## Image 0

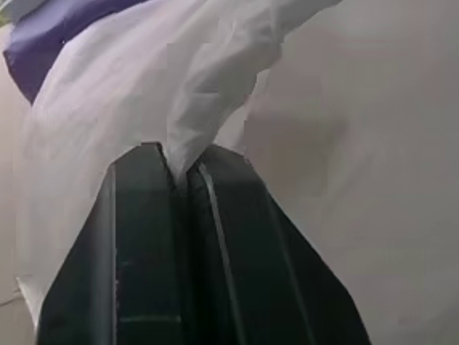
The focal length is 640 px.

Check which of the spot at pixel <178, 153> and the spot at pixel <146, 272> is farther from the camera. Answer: The spot at pixel <178, 153> lies farther out.
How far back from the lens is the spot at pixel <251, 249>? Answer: 0.070 m from the camera.
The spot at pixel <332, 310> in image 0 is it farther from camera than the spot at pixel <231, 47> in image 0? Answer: no
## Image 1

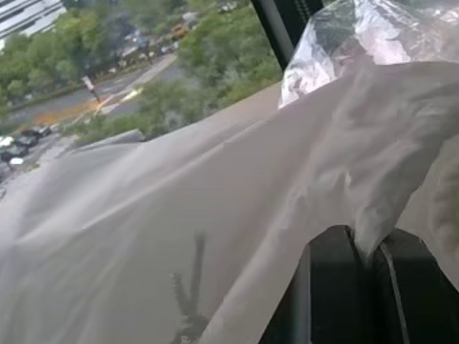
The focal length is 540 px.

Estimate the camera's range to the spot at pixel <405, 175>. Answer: About 0.097 m.
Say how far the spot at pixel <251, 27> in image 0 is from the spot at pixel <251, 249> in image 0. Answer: 0.036 m
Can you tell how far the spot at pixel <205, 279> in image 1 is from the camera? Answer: Looks like 0.152 m.
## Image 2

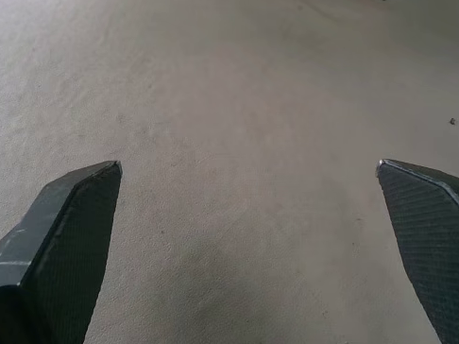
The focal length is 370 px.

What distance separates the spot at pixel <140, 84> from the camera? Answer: That's 0.143 m.
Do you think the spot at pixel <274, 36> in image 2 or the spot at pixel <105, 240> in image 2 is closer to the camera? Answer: The spot at pixel <105, 240> in image 2, it seems.
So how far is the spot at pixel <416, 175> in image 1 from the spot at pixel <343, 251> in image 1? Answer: 0.029 m or so.
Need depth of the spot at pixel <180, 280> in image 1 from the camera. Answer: The depth is 0.156 m.
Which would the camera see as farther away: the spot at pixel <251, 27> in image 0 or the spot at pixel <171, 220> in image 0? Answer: the spot at pixel <251, 27> in image 0
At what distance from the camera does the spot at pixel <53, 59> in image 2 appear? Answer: 0.143 m.
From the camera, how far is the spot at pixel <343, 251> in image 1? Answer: That's 0.079 m.
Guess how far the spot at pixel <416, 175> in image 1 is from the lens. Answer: About 0.098 m.
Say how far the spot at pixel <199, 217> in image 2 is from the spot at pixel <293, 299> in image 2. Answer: Around 0.036 m.
